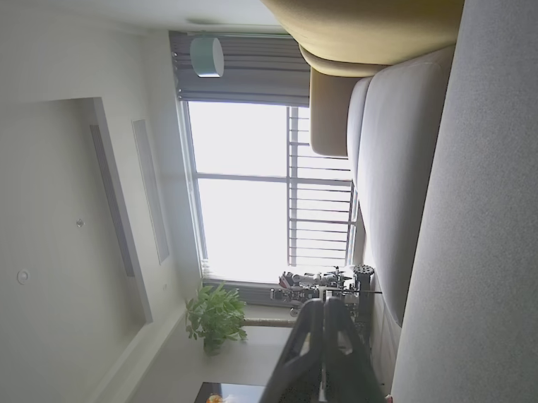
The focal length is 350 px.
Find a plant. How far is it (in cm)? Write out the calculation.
Position in the image: (217, 305)
Opposite edges: (213, 286), (217, 352)
Size in the image = sqrt((217 - 213)**2 + (352 - 286)**2) = 66 px
Physical size ~ 69.7 cm
Depth = focal length * physical size / size in the image = 350 * 69.7 / 66 = 369.6 cm
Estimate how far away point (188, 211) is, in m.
3.915
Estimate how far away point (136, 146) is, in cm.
339.7
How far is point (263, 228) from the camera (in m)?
4.109
